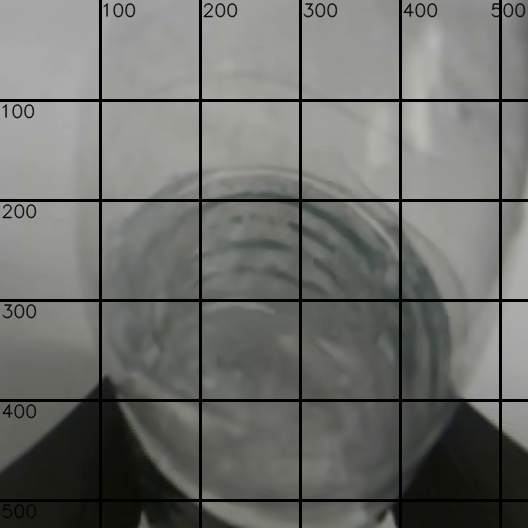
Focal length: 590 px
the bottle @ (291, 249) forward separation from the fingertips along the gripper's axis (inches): 3.4
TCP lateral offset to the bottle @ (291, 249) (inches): 0.4 to the right
